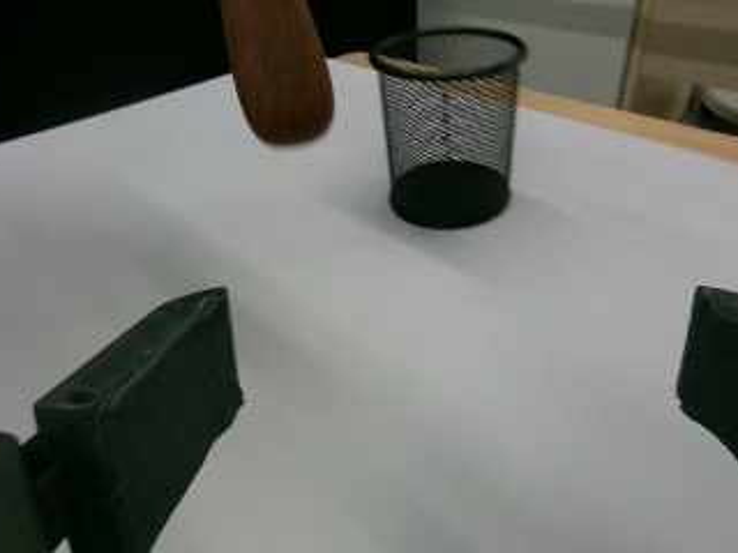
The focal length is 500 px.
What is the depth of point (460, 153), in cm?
28.6
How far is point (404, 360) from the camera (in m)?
0.235
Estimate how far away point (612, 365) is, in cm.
22.5
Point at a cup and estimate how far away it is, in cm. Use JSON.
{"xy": [450, 127], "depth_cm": 27.4}
